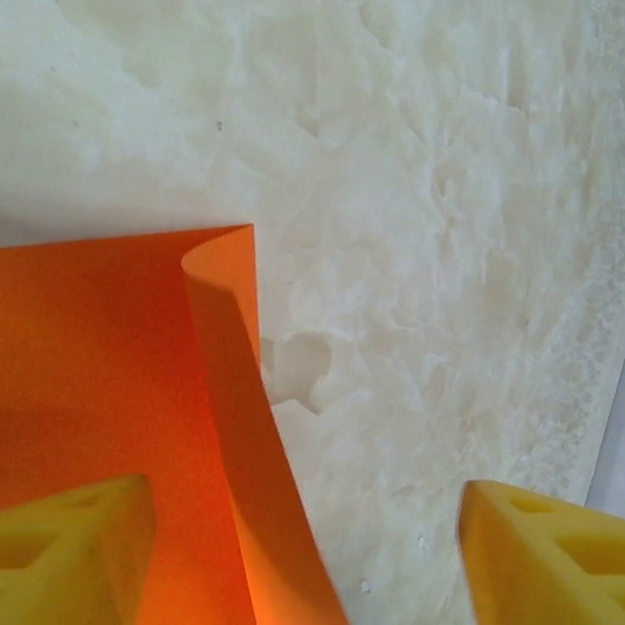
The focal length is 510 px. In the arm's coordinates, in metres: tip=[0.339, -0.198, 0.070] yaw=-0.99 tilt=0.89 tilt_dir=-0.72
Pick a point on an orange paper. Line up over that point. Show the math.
Orange paper: pixel (64, 365)
Spot straight below the gripper: (147, 423)
Offset right in the image ≈ -0.017 m
Offset up in the image ≈ 0.020 m
Image right, in the arm's axes = (cos(yaw), sin(yaw)) = (cos(-0.99), sin(-0.99)) = (0.549, -0.836)
Image up, in the arm's axes = (-sin(yaw), cos(yaw)) = (0.836, 0.549)
Move = offset right * image right + offset up * image up = -0.017 * (0.549, -0.836) + 0.020 * (0.836, 0.549) = (0.007, 0.025) m
New position = tip + move = (0.339, -0.198) + (0.007, 0.025) = (0.346, -0.173) m
Length of the move = sqrt(0.007^2 + 0.025^2) = 0.026 m
Lined up before the move (within 0.02 m)? 0.026 >= 0.02, so no
